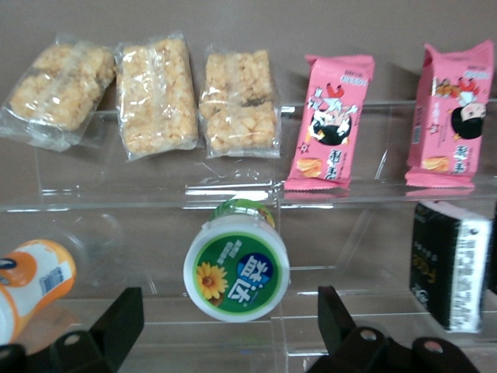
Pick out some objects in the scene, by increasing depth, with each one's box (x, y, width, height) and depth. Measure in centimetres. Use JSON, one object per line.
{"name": "green white round container", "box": [183, 199, 107, 123], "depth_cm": 15.3}
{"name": "black white box", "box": [410, 201, 82, 132], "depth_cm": 18.4}
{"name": "orange white bottle", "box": [0, 239, 76, 106], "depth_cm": 20.1}
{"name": "pink snack package", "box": [405, 40, 89, 148], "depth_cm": 24.3}
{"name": "pink snack package", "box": [284, 55, 90, 135], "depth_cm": 24.4}
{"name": "clear wrapped rice snack", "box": [0, 35, 115, 117], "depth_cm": 25.6}
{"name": "clear wrapped rice snack", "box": [199, 50, 81, 108], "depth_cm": 26.0}
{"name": "clear wrapped rice snack", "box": [116, 36, 82, 125], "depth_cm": 27.0}

